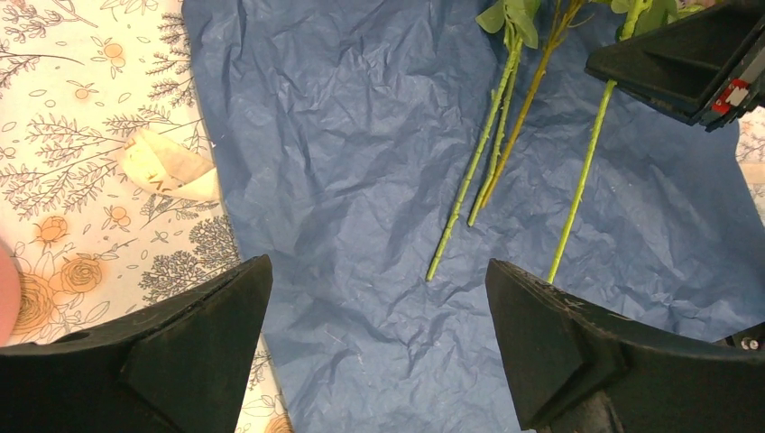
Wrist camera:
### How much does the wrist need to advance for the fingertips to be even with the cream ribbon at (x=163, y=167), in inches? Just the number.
5.5

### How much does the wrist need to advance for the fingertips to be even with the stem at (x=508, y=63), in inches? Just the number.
10.4

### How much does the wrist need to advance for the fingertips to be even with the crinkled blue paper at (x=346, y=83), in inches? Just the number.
9.0

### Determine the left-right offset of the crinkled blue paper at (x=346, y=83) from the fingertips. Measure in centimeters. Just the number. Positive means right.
-3.1

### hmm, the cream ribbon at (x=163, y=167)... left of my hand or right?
left

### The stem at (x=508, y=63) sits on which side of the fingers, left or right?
right

